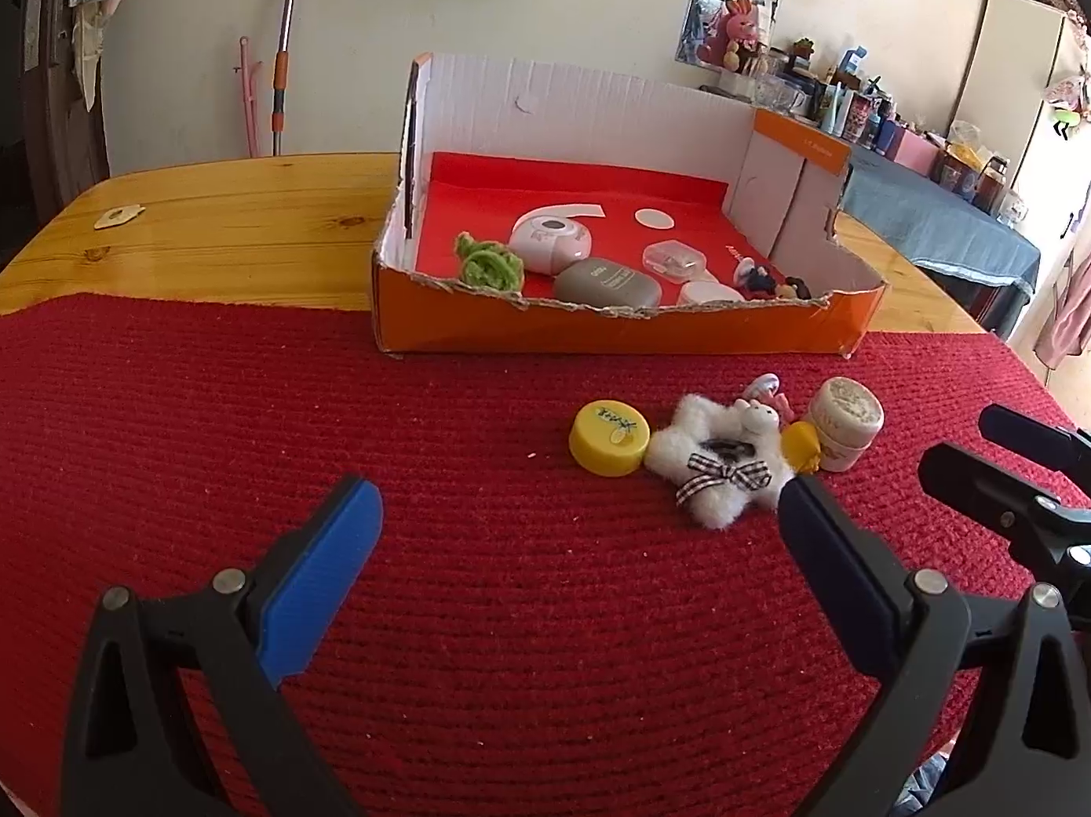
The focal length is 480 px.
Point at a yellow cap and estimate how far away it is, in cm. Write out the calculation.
Pixel: (610, 437)
Endpoints: (571, 427), (645, 450)
Size in pixels = sqrt((645 - 571)^2 + (450 - 427)^2) = 77 px
True size ≈ 2.9 cm
Distance from the camera = focal length * true size / size in pixels = 480 * 2.9 / 77 = 18.1 cm
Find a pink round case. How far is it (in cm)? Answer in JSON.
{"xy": [551, 244], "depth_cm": 26.2}
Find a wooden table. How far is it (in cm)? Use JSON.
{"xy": [225, 220], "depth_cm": 28.6}
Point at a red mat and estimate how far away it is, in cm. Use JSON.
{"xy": [186, 426], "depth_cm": 14.7}
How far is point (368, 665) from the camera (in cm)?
10.5
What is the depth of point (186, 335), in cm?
18.4
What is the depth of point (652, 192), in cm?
40.1
